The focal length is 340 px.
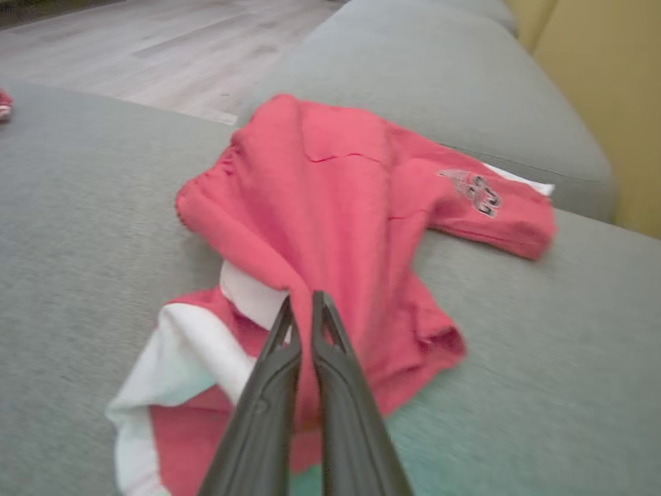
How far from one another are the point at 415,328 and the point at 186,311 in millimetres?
103

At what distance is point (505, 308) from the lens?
7.81 inches

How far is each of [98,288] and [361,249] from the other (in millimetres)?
131

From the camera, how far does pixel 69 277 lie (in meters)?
0.16

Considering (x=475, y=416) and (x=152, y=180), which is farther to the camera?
(x=152, y=180)

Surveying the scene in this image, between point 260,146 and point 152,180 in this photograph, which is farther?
point 152,180

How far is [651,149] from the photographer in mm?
493

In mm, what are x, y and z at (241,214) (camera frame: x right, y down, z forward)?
(-40, -15, 150)

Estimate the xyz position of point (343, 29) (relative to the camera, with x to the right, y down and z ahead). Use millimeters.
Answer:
(25, -448, 732)

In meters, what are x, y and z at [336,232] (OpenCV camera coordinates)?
(0.002, -0.007, 0.152)

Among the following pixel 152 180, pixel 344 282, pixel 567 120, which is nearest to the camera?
pixel 344 282

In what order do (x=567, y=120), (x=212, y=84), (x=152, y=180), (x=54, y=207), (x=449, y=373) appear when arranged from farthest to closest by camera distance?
(x=212, y=84) → (x=567, y=120) → (x=152, y=180) → (x=54, y=207) → (x=449, y=373)

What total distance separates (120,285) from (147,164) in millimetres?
121

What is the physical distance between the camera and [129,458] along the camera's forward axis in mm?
105

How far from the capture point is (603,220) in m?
0.50

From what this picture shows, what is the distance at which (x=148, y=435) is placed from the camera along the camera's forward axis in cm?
11.1

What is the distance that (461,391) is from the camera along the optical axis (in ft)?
0.51

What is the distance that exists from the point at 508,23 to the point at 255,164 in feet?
5.33

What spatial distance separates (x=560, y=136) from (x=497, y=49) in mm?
408

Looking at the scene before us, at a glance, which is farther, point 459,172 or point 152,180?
point 459,172

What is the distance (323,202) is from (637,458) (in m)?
0.18

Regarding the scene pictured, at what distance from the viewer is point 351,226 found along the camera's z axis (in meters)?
0.15

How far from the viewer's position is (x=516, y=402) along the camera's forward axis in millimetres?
156
